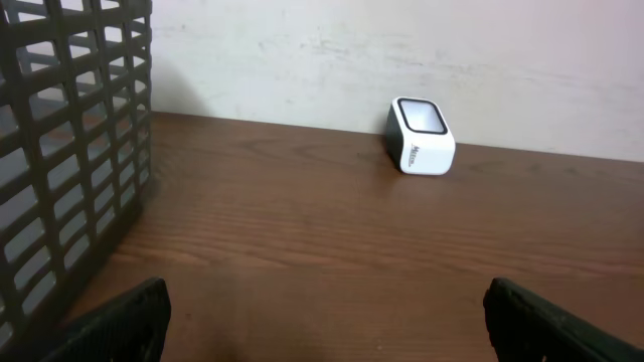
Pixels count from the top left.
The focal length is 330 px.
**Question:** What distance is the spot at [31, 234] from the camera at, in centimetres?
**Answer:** The spot at [31, 234] sits about 19.1 cm away.

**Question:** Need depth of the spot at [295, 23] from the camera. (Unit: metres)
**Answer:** The camera is 0.501 m from the spot at [295, 23].

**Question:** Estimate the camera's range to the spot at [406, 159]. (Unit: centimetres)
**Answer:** The camera is 48.9 cm from the spot at [406, 159].

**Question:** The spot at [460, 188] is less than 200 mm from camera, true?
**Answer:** No

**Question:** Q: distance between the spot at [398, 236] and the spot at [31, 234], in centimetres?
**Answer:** That's roughly 32.7 cm.

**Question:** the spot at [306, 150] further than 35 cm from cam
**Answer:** Yes

